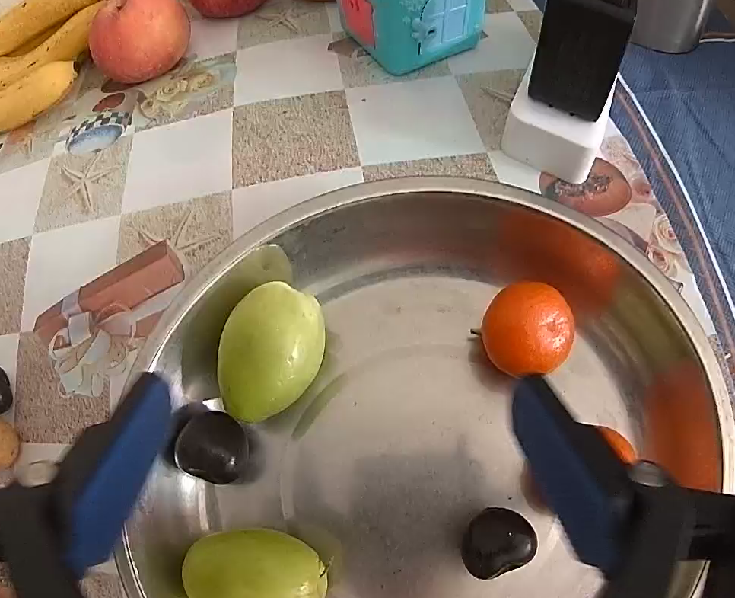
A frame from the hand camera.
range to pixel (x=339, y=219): 18.2 cm.
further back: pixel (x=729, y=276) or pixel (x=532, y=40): Pixel (x=532, y=40).
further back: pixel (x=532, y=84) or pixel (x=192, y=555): Pixel (x=532, y=84).
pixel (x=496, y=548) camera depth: 13.8 cm.
